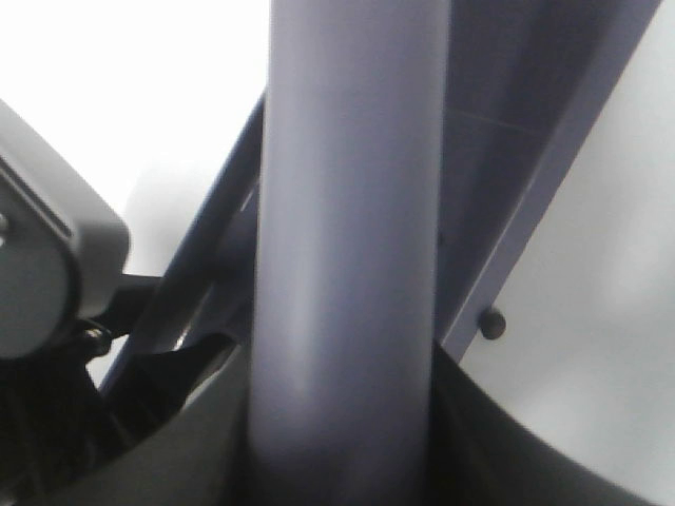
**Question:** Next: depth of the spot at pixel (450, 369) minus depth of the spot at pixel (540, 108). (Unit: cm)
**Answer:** -8.4

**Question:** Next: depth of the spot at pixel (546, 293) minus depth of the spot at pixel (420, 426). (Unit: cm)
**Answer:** 9.2

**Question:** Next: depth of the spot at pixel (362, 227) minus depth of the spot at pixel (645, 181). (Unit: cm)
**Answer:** -8.3

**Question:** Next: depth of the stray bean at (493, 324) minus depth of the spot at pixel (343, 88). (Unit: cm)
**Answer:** 10.4

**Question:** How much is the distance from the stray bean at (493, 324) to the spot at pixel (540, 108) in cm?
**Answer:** 7.7

